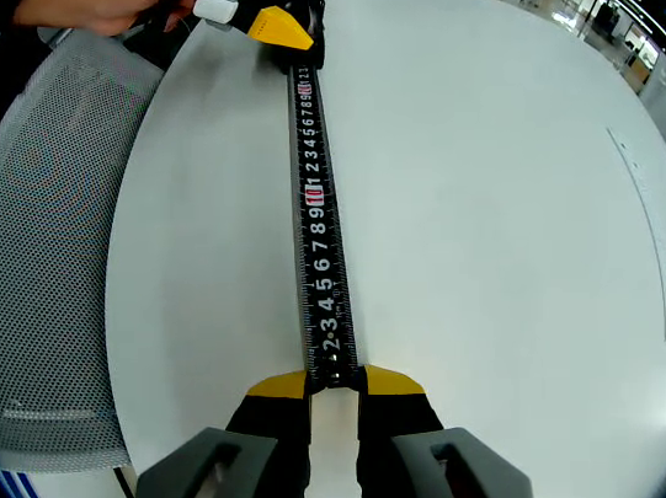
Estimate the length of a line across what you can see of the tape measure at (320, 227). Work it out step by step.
Real size ≈ 2.2 cm
Edges: (295, 230), (339, 225)
Size in the image = √((339 - 295)² + (230 - 225)²) = 44 px
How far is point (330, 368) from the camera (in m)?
0.104
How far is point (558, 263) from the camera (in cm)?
13.1
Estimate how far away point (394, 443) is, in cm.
5.2
